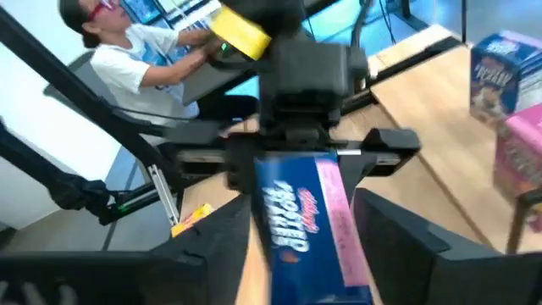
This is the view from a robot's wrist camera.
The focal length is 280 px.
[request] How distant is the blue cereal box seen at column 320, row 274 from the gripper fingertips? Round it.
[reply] 3 centimetres
